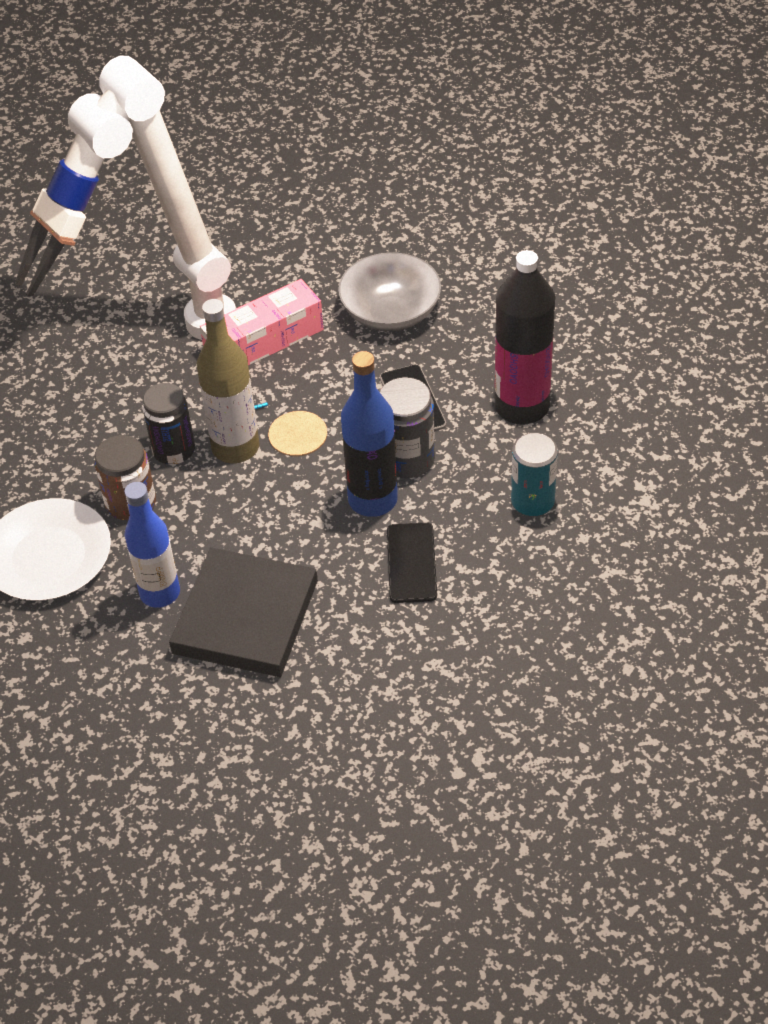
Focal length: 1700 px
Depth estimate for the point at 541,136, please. about 3.13 m
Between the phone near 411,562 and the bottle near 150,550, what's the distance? about 0.39 m
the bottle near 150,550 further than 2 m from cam yes
